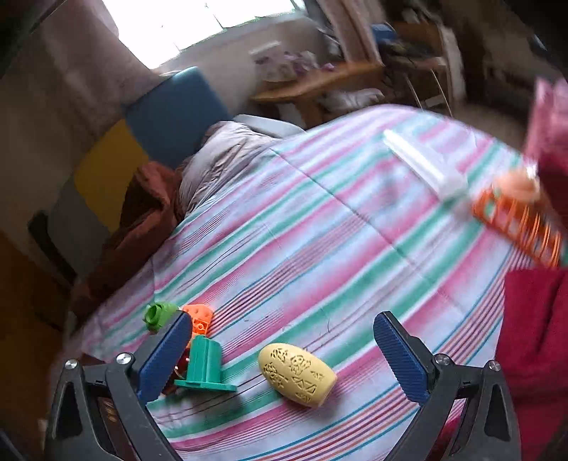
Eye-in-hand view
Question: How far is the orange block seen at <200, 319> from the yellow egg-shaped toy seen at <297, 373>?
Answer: 14.1 cm

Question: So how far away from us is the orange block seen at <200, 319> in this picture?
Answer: 24.0 cm

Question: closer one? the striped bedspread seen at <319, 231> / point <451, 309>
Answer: point <451, 309>

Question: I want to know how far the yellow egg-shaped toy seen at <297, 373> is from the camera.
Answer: 15.2 cm

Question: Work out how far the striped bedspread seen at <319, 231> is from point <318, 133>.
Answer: 27.1 cm

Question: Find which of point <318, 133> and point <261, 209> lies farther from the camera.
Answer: point <318, 133>

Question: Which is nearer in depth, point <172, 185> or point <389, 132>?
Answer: point <389, 132>

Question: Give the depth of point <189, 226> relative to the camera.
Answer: 40.2 cm

